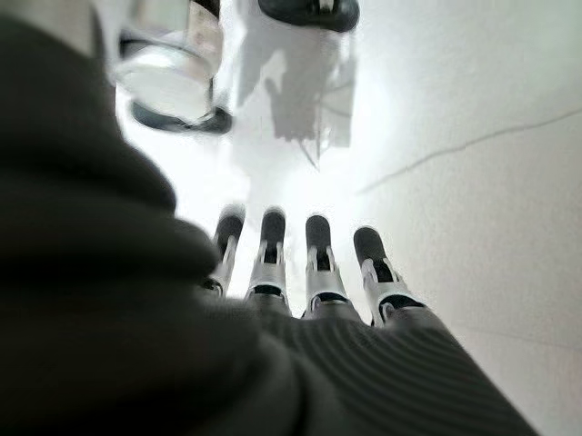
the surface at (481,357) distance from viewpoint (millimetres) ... 558
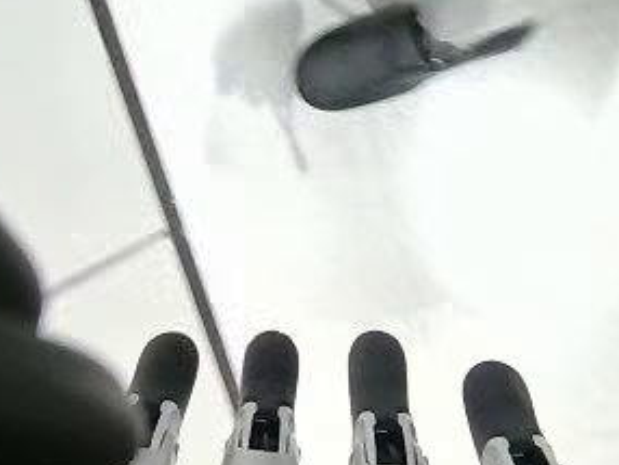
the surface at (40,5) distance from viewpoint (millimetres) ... 494
